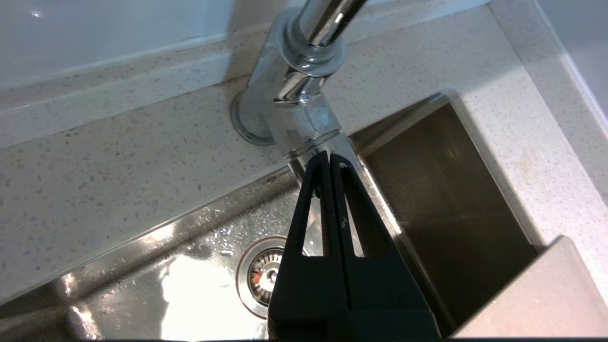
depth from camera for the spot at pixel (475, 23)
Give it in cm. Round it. 44 centimetres
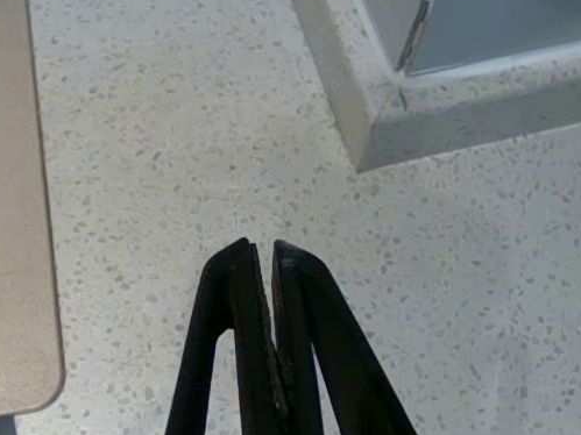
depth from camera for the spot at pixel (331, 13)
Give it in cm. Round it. 36 centimetres
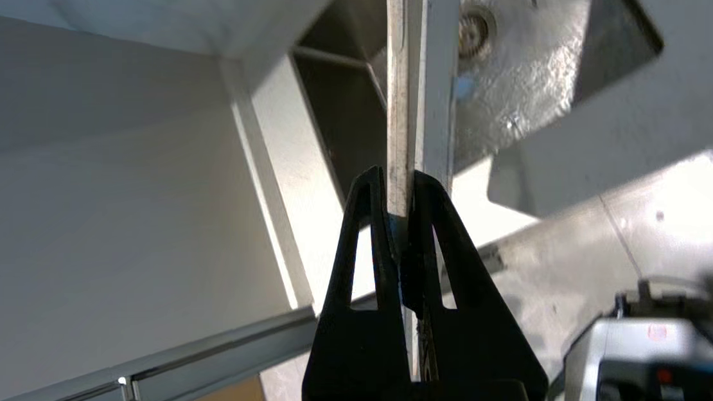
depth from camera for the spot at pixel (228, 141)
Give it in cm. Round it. 97 centimetres
